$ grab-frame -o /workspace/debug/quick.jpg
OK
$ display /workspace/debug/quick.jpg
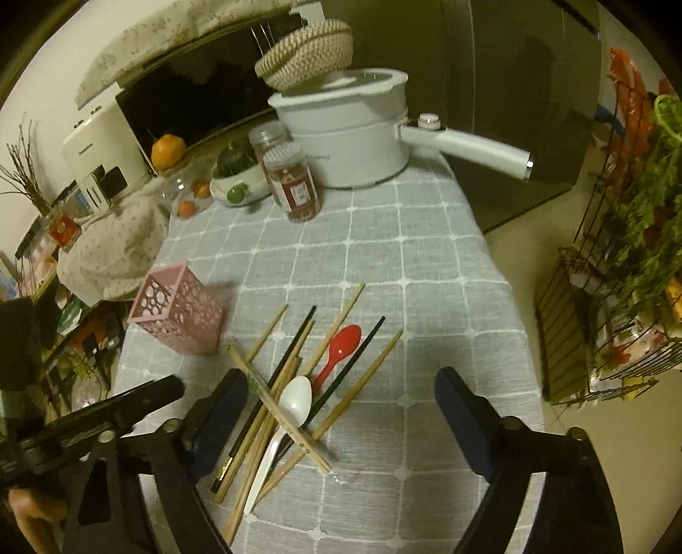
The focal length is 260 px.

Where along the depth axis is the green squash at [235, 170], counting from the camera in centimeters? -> 41.3 centimetres
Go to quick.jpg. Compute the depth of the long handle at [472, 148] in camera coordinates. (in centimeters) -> 28.3 centimetres
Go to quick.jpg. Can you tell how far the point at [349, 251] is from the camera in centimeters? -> 34.6 centimetres
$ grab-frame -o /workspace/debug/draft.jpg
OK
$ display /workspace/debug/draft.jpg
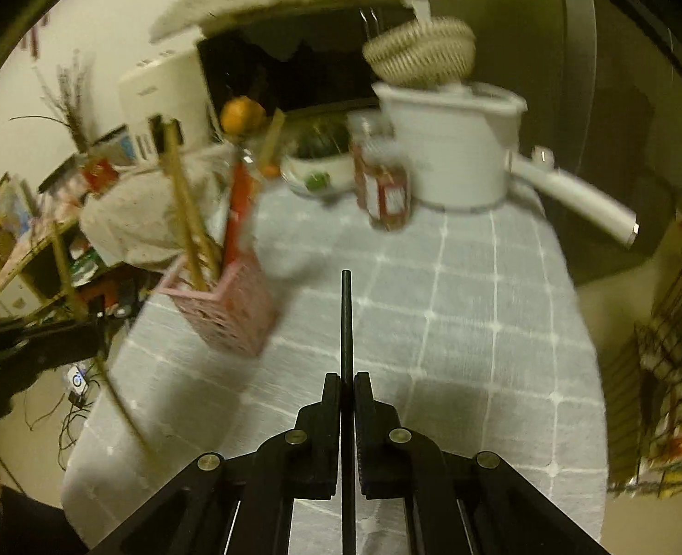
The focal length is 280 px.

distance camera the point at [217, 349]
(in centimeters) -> 28.5 centimetres
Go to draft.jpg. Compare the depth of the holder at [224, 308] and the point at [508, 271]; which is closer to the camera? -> The holder at [224, 308]
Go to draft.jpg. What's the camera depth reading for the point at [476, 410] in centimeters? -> 20.3 centimetres
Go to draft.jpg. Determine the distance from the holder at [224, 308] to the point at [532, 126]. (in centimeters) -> 61.9 centimetres
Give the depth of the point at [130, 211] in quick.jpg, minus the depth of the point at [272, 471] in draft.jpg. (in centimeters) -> 42.7 centimetres
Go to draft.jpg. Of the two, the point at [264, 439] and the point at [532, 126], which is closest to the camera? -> The point at [264, 439]
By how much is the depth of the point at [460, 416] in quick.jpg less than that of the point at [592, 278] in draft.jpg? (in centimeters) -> 54.1 centimetres
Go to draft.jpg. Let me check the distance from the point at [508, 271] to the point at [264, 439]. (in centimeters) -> 32.6 centimetres
